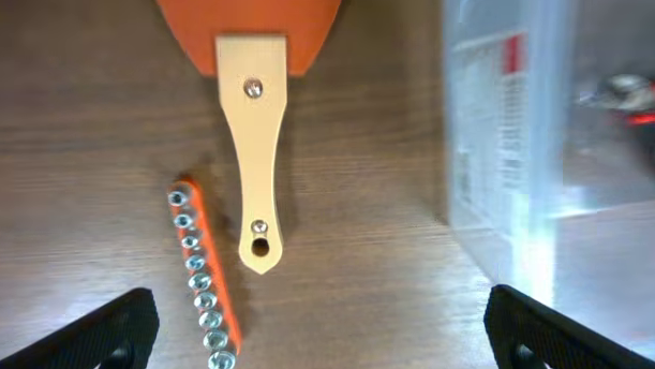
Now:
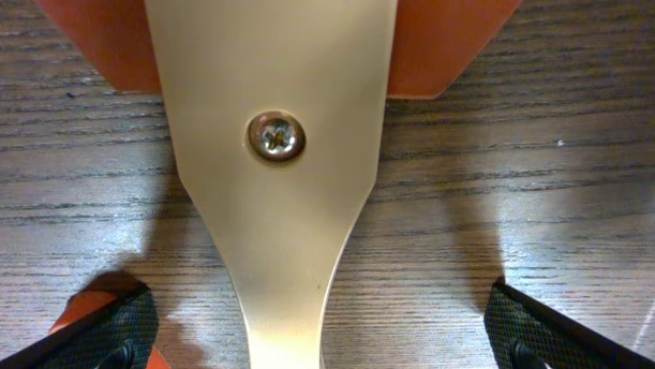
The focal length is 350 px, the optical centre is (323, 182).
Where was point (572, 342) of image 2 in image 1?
on the gripper
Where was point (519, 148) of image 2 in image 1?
[349, 101]
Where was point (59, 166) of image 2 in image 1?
[169, 114]
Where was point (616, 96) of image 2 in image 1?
[377, 80]
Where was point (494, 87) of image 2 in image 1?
[334, 78]
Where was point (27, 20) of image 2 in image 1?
[172, 58]
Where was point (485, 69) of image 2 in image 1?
[329, 71]
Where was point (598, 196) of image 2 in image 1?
[385, 121]
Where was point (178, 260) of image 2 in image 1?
[213, 160]
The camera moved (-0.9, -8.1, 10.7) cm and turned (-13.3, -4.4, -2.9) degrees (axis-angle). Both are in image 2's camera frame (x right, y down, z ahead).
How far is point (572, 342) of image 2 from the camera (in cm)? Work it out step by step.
Match in image 1: it moves with the camera, so can't triangulate
Estimated depth ≈ 6.3 cm
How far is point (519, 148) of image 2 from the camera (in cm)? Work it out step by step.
Match in image 1: (349, 101)
Lens distortion: small
Without the rotation = (349, 101) rotated by (13.3, 4.4, 2.9) degrees = (386, 10)
Disparity in y = 10 - 148 = -138 px
Pixels from centre = 10 - 182 = -172 px
Depth = (focal length * move down - pixels from centre * move ahead) / disparity = (350 * (-8.1) - (-172) * 10.7) / (-138) = (-2835 - (-1840.4)) / (-138) = -994.6 / (-138) = 7.2 cm
